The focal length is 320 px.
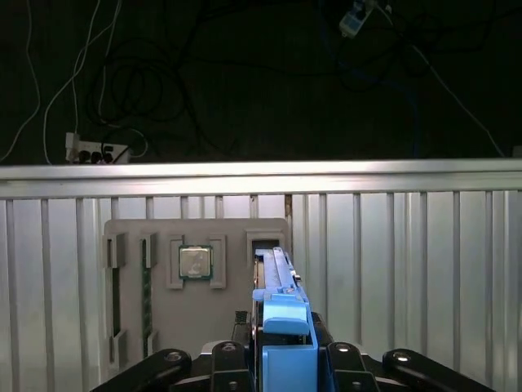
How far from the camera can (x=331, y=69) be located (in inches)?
47.08

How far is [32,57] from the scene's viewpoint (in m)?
1.200

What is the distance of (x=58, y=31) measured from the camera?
1.196 metres

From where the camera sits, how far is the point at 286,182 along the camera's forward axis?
374 mm

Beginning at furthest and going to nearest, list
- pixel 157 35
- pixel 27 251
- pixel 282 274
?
1. pixel 157 35
2. pixel 27 251
3. pixel 282 274

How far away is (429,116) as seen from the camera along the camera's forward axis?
121.1 centimetres

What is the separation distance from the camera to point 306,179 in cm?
37.5

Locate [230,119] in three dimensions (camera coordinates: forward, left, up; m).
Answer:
(1.196, 0.114, 0.298)

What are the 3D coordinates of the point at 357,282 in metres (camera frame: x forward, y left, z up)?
(0.380, -0.113, -0.098)

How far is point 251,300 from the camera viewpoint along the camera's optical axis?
36.5 centimetres

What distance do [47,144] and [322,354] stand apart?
4.539 ft

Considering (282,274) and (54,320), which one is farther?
(54,320)

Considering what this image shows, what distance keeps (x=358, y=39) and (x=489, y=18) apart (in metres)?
0.505

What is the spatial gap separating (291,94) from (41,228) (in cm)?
100.2

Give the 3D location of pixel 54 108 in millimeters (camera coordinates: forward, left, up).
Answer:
(1197, 776, 345)

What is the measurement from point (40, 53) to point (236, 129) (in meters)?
0.792

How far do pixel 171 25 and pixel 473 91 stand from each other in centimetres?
116.2

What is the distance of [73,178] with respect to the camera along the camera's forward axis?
1.201 feet

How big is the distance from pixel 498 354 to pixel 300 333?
399 millimetres

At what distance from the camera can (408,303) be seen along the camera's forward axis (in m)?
0.381

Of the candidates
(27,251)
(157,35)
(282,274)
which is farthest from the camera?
(157,35)
